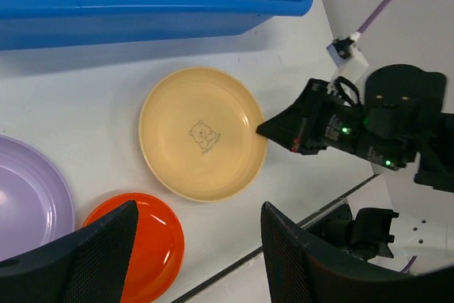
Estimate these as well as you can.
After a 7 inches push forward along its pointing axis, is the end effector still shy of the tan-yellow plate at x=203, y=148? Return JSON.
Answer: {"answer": true}
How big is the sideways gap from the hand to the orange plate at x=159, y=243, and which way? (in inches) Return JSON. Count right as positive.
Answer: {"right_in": -2.6}
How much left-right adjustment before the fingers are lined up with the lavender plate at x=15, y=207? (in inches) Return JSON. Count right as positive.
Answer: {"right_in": -8.6}
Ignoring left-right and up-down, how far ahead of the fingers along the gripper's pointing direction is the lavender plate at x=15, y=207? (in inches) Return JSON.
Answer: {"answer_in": 4.3}
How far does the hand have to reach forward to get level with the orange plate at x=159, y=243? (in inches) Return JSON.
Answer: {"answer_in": 4.7}
